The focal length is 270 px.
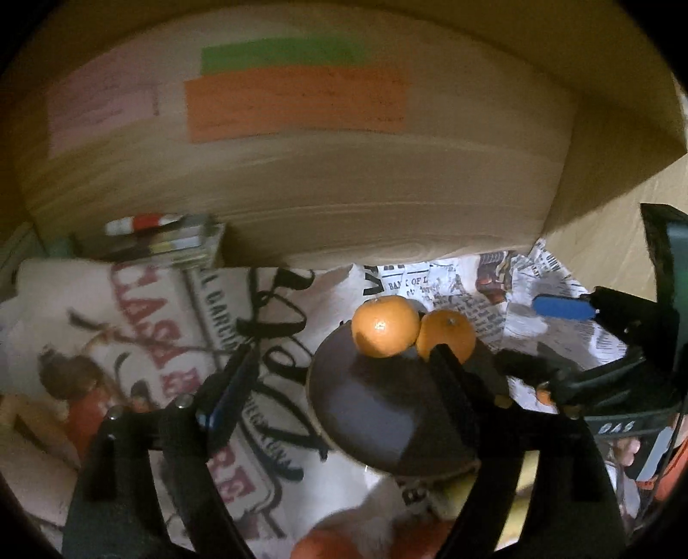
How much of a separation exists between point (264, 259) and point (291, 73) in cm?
19.7

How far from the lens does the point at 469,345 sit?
0.770 feet

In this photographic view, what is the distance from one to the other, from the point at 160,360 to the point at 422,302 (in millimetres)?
307

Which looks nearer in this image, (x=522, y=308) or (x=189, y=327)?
(x=189, y=327)

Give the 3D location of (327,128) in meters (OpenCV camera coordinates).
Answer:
(-0.015, -0.137, 0.215)

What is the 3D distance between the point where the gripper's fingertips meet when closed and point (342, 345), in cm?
13.6

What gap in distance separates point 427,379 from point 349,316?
0.358 feet

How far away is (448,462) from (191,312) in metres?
0.228

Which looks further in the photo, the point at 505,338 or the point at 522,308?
the point at 522,308

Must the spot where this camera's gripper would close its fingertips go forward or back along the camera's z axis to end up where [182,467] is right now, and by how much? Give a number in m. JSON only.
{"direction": "back", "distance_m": 0.087}

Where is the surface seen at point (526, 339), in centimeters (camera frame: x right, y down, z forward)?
(24.3, 8.2, 28.5)

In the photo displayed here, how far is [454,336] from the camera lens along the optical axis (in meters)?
0.234

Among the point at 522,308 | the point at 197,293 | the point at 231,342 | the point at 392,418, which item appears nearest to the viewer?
the point at 197,293

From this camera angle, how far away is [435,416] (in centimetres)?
20.9

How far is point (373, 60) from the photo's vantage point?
0.584 feet

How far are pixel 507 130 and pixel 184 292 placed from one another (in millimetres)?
380

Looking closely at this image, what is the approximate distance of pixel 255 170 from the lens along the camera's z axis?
223mm

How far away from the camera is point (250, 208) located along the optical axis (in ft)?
0.805

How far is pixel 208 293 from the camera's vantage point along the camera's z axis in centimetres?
16.2

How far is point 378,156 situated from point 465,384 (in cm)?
23.0

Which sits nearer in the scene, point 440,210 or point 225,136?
point 225,136

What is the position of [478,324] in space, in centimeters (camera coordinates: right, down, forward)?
(18.0, 6.2, 31.8)

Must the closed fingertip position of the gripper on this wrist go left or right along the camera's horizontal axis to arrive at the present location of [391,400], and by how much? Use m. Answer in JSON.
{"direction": "right", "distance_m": 0.045}

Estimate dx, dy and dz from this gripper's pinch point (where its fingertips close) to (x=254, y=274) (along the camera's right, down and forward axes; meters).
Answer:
(-0.065, -0.037, 0.055)

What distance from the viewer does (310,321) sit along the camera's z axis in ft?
0.867

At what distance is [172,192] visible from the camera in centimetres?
20.7

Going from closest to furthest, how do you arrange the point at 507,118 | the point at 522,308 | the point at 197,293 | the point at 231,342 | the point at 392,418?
the point at 197,293 < the point at 231,342 < the point at 392,418 < the point at 507,118 < the point at 522,308
